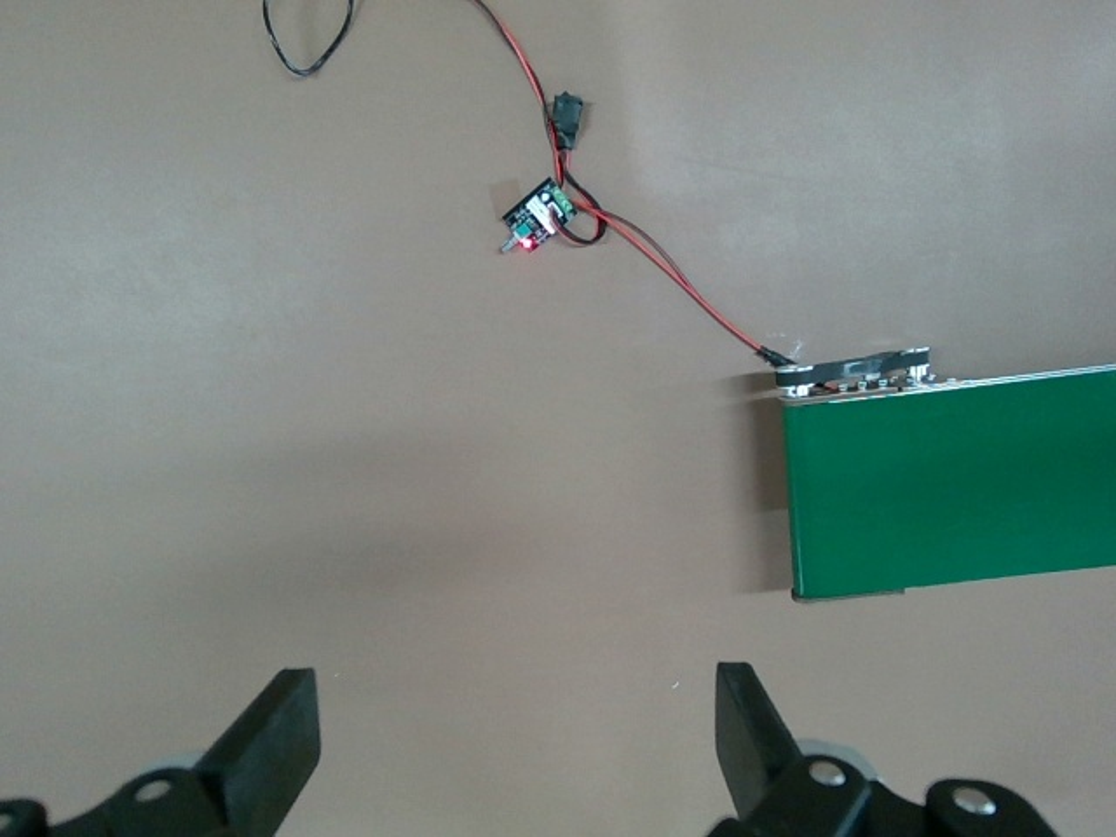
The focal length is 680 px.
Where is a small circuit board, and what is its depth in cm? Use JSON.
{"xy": [536, 218], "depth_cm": 52.1}
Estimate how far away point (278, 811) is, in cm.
12.7
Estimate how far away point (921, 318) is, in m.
0.537
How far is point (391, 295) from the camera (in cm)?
54.3
